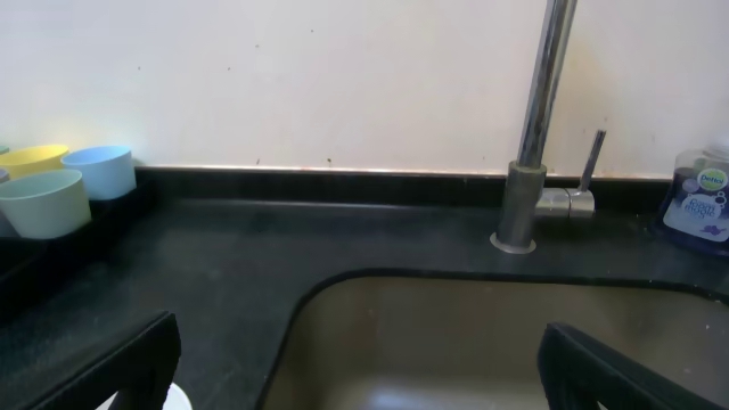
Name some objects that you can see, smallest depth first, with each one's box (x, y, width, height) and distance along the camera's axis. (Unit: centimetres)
black tray: [0, 179, 157, 143]; 33.4 cm
light green cup: [0, 170, 91, 69]; 36.1 cm
metal faucet: [491, 0, 114, 254]; 37.7 cm
foam hand wash bottle: [655, 138, 74, 118]; 40.6 cm
brown sink: [262, 277, 467, 133]; 40.8 cm
white round object: [706, 137, 23, 24]; 41.1 cm
light blue cup: [62, 146, 74, 54]; 44.2 cm
yellow cup: [0, 145, 68, 35]; 46.9 cm

